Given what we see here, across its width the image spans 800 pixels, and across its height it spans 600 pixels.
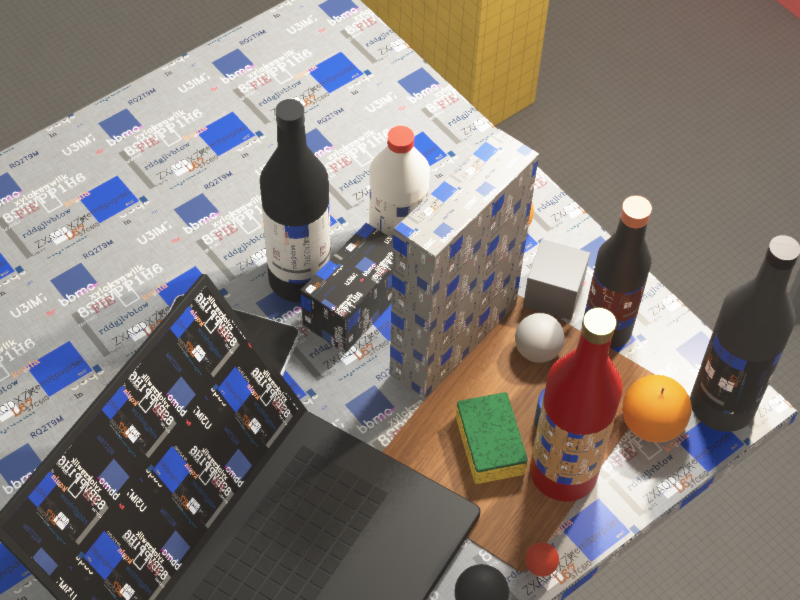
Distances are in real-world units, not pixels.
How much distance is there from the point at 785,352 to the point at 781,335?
4.164 feet

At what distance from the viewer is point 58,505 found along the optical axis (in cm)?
144.3

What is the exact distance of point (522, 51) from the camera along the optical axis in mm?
2911

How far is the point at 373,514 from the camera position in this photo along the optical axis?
160.0 centimetres

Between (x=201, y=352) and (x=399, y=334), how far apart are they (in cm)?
21.9

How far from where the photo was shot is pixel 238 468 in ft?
5.259

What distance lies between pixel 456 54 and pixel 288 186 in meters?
1.341

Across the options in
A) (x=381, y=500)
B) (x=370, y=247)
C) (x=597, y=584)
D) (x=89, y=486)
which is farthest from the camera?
(x=597, y=584)

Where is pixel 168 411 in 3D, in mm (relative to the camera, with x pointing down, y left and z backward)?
(115, 238, -1533)

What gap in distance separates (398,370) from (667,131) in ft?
5.016

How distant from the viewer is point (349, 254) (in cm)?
171.8

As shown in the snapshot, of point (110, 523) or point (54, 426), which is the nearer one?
point (110, 523)

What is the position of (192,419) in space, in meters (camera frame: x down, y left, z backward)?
(0.125, 0.217, -1.555)

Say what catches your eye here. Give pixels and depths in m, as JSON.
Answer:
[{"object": "box", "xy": [459, 262], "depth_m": 1.529}, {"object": "sponge", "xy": [491, 438], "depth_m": 1.630}]

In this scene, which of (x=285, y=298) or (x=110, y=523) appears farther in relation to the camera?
(x=285, y=298)

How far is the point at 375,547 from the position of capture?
157.8 cm

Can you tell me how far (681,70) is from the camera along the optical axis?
3.147 m

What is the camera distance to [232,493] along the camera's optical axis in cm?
159.9
